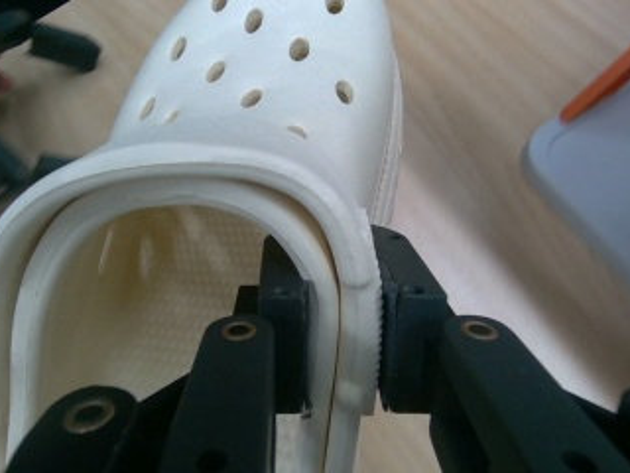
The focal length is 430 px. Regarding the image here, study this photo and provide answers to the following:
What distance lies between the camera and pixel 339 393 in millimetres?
84

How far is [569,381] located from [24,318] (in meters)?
0.220

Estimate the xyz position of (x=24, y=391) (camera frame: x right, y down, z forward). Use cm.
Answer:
(-6.6, 3.5, 9.3)

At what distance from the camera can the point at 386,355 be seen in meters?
0.081

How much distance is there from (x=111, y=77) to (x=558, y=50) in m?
0.286

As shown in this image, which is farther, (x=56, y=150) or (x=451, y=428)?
(x=56, y=150)

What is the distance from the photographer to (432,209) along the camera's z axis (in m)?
0.236

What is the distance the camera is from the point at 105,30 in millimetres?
302

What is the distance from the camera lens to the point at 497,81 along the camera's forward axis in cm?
25.6

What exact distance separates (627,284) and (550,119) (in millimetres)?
97

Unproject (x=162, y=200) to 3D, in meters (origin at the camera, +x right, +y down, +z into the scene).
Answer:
(-0.030, -0.007, 0.082)

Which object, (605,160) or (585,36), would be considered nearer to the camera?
(605,160)

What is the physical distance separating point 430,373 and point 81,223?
2.92 inches

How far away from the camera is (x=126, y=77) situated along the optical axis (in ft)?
0.940

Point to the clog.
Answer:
(272,101)

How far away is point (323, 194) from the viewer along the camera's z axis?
7.8cm

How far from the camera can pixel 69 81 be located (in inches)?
11.43

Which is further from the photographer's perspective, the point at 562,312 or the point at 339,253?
the point at 562,312
